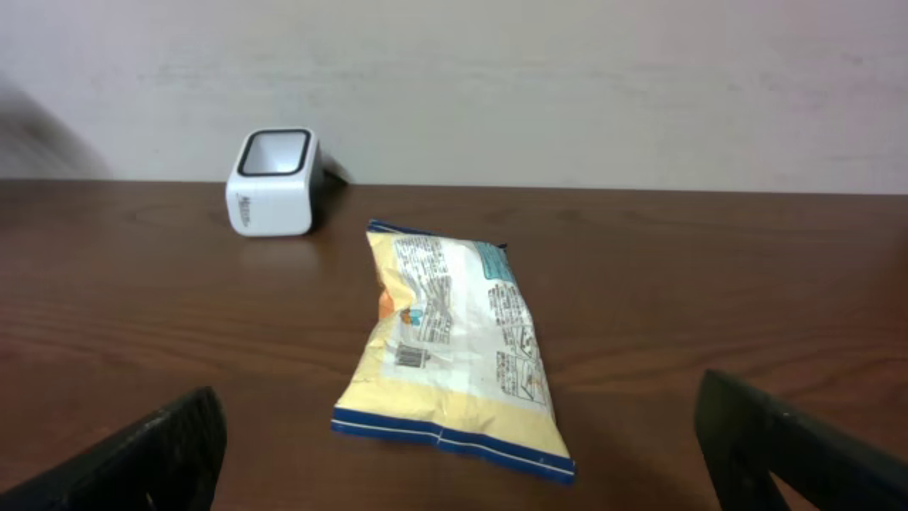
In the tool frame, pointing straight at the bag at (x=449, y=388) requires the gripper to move down.
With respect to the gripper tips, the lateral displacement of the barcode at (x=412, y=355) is 2.3 cm to the left.
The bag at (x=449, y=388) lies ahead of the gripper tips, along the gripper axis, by 12.3 cm.
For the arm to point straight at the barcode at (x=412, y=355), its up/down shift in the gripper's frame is 9.4 cm down.
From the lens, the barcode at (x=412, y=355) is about 26.7 cm away.
